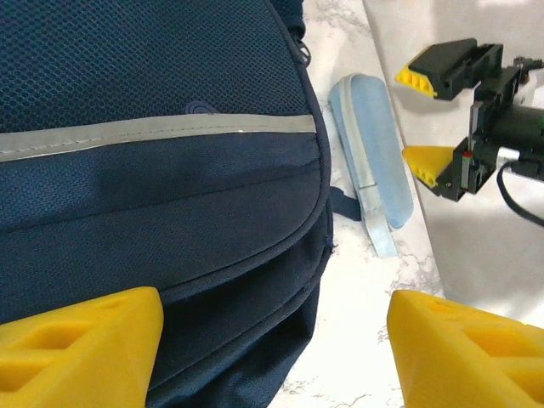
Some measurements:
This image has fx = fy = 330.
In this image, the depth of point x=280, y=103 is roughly 6.3 inches.
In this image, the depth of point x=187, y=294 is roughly 4.3 inches.
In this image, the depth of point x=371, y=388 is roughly 12.6 inches.
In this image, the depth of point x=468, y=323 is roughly 2.8 inches.
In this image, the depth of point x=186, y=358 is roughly 4.4 inches.
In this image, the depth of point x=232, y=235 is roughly 5.0 inches.
